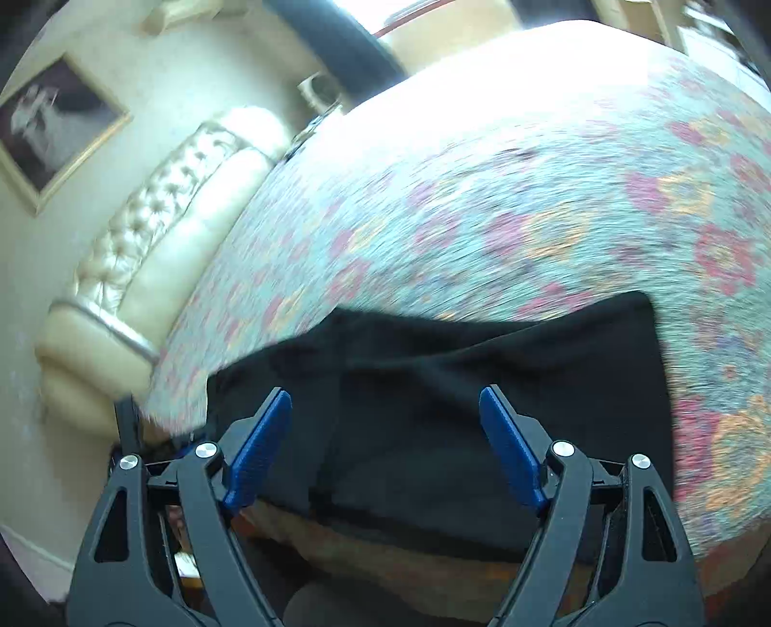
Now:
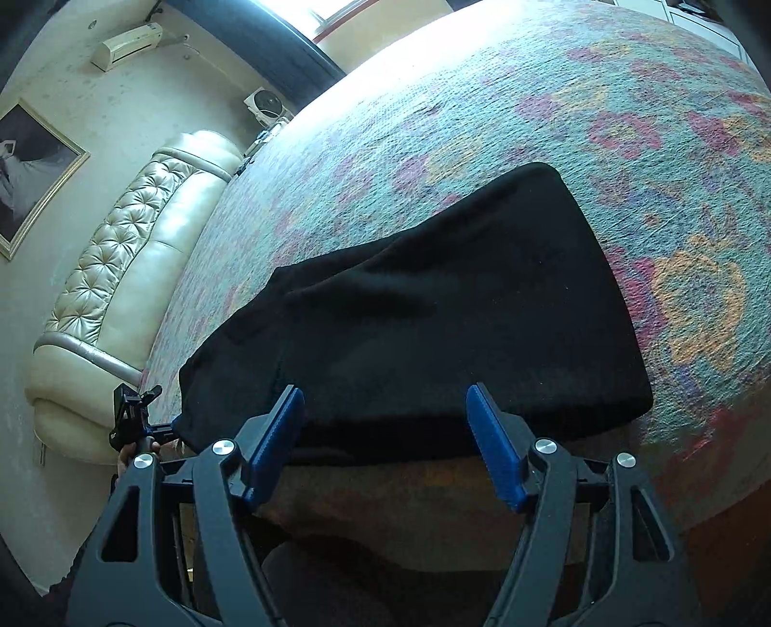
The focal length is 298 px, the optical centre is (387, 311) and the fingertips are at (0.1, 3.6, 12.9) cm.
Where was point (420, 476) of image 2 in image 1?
[482, 573]
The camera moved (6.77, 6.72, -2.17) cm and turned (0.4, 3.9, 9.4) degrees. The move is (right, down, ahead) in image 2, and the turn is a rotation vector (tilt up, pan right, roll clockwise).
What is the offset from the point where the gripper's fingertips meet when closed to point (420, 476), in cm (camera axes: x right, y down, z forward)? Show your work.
Same point in image 1: (482, 573)
Lens distortion: too large to triangulate
Estimated depth ≈ 16.8 cm
Right of the camera ≈ 2.1 cm
Down from the camera ≈ 10.5 cm
Offset = (right, down, depth) - fingertips = (2.1, 10.5, 16.8) - (0.1, 3.6, 12.9) = (2.0, 6.9, 3.9) cm
Would the fingertips close on that exact spot? no
